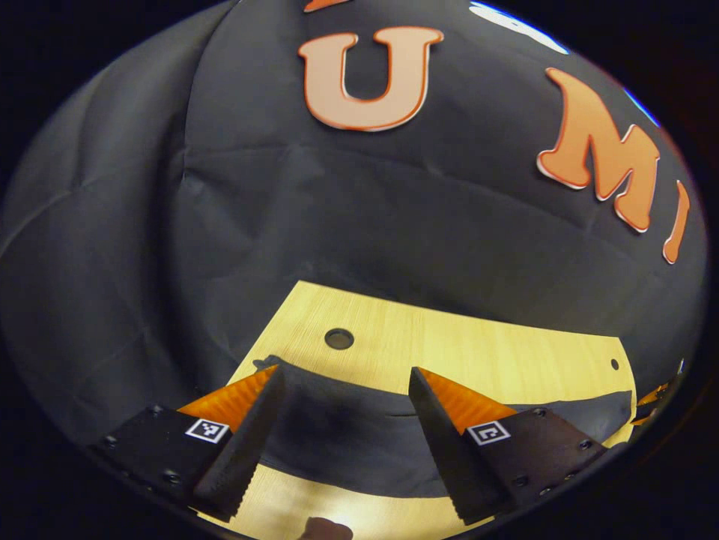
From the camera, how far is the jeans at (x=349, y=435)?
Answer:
25.8 cm.
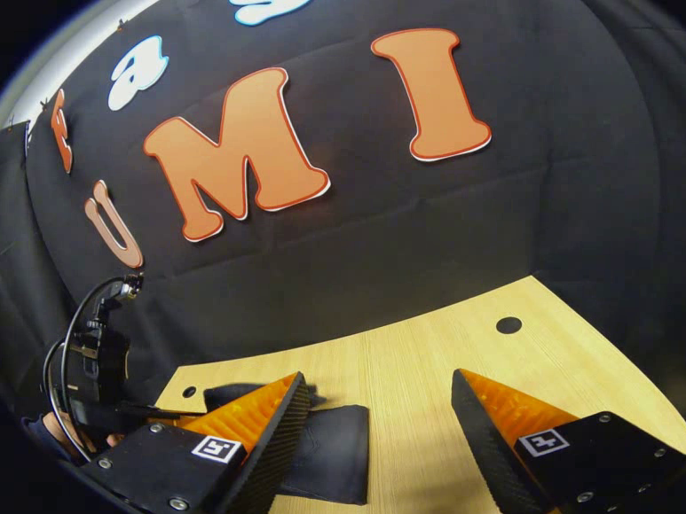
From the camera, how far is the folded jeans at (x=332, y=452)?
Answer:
36.6 cm.
